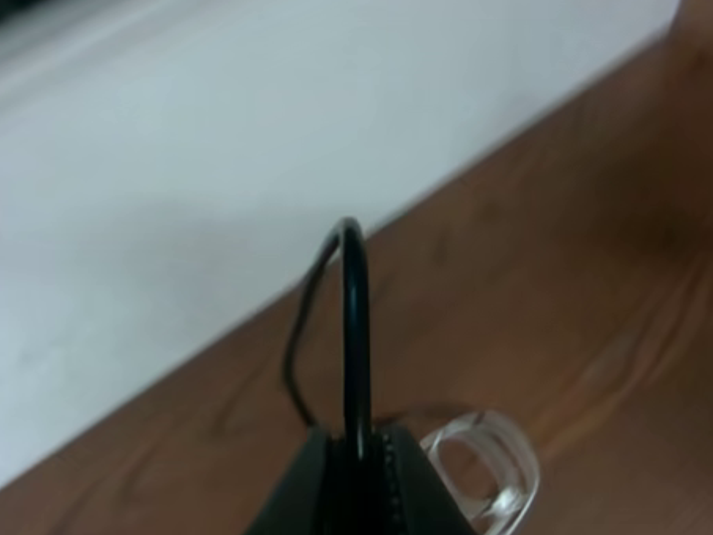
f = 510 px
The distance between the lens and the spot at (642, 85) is 74 cm.
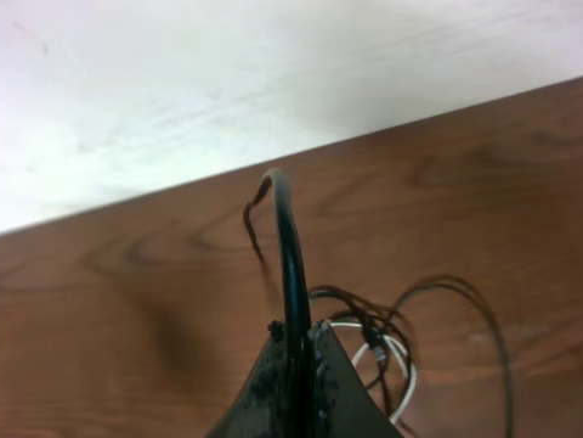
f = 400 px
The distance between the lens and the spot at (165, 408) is 52 cm.
